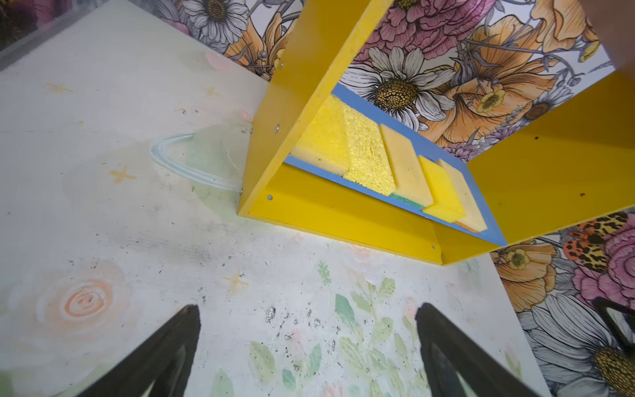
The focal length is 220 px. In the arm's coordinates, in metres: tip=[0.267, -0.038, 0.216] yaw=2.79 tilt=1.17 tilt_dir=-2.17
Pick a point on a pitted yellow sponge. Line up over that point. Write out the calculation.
Pitted yellow sponge: at (369, 172)
Where the gripper would land: (209, 350)
Gap right in the image ≈ 0.112 m
Gap up in the image ≈ 0.159 m
Image right, in the arm's axes = (cos(yaw), sin(yaw)) = (cos(2.79), sin(2.79)) = (-0.939, 0.344)
Image up, in the arm's axes = (-sin(yaw), cos(yaw)) = (-0.344, -0.939)
Move = gap right × image right + gap up × image up = 0.112 × (-0.939, 0.344) + 0.159 × (-0.344, -0.939) = (-0.160, -0.111) m
Goal = tip + move = (0.267, -0.038) + (-0.160, -0.111) = (0.107, -0.149) m
Distance to move = √((-0.160)² + (-0.111)²) = 0.195 m
Lined up before the move (within 0.02 m)? 0.195 ≥ 0.02, so no
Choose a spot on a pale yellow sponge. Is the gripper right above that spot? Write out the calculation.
Pale yellow sponge: at (413, 189)
Where the gripper would land: (209, 350)
Gap right in the image ≈ 0.188 m
Gap up in the image ≈ 0.162 m
Image right, in the arm's axes = (cos(yaw), sin(yaw)) = (cos(2.79), sin(2.79)) = (-0.939, 0.344)
Image up, in the arm's axes = (-sin(yaw), cos(yaw)) = (-0.344, -0.939)
Move = gap right × image right + gap up × image up = 0.188 × (-0.939, 0.344) + 0.162 × (-0.344, -0.939) = (-0.232, -0.087) m
Goal = tip + move = (0.267, -0.038) + (-0.232, -0.087) = (0.035, -0.125) m
Distance to move = √((-0.232)² + (-0.087)²) = 0.248 m
Lined up (within 0.02 m)? 0.248 ≥ 0.02, so no
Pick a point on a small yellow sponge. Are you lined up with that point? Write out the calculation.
Small yellow sponge: at (448, 210)
Where the gripper would land: (209, 350)
Gap right in the image ≈ 0.265 m
Gap up in the image ≈ 0.156 m
Image right, in the arm's axes = (cos(yaw), sin(yaw)) = (cos(2.79), sin(2.79)) = (-0.939, 0.344)
Image up, in the arm's axes = (-sin(yaw), cos(yaw)) = (-0.344, -0.939)
Move = gap right × image right + gap up × image up = 0.265 × (-0.939, 0.344) + 0.156 × (-0.344, -0.939) = (-0.302, -0.055) m
Goal = tip + move = (0.267, -0.038) + (-0.302, -0.055) = (-0.035, -0.093) m
Distance to move = √((-0.302)² + (-0.055)²) = 0.307 m
Lined up (within 0.02 m)? 0.307 ≥ 0.02, so no
